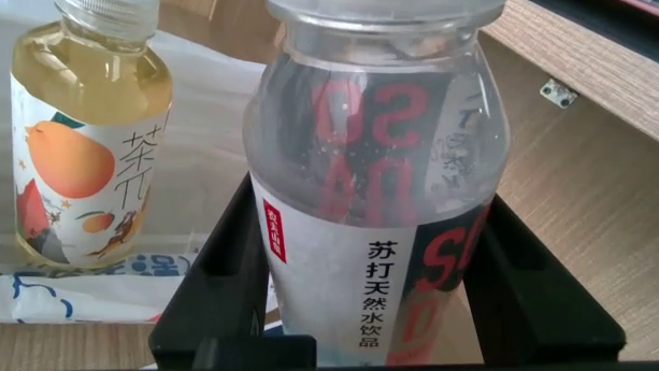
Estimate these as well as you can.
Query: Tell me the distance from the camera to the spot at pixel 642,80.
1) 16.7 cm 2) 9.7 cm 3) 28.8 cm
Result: 1
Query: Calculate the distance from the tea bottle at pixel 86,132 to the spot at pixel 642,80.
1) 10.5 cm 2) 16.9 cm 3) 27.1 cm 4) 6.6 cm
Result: 3
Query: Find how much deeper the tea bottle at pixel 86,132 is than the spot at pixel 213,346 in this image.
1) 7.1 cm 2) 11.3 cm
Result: 2
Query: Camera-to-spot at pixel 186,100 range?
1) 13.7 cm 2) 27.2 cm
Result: 2
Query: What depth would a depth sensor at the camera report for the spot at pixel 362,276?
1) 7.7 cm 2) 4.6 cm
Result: 1
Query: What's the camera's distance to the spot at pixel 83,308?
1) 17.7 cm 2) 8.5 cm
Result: 1
